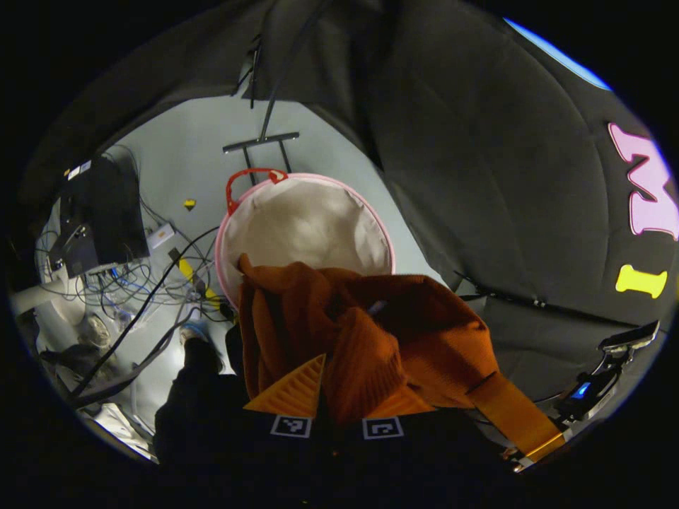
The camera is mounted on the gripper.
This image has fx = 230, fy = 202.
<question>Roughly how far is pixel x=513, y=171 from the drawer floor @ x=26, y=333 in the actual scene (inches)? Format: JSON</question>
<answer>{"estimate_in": null}</answer>
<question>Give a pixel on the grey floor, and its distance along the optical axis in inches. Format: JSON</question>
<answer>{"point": [203, 152], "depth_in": 26.1}</answer>
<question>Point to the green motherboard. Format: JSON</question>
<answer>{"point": null}</answer>
